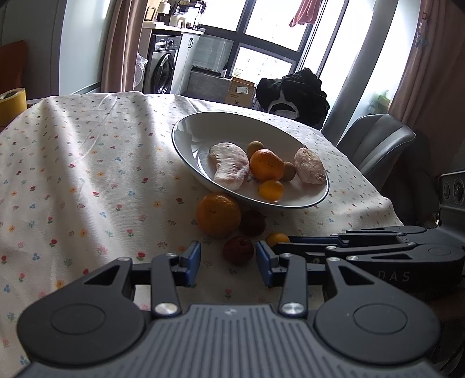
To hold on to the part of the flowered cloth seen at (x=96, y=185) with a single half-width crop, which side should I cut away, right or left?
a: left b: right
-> b
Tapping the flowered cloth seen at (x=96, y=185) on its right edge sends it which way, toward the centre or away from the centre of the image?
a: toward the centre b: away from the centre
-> b
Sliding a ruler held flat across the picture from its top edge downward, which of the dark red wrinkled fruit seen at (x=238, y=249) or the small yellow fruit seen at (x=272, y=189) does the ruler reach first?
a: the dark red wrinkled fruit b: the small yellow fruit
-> b
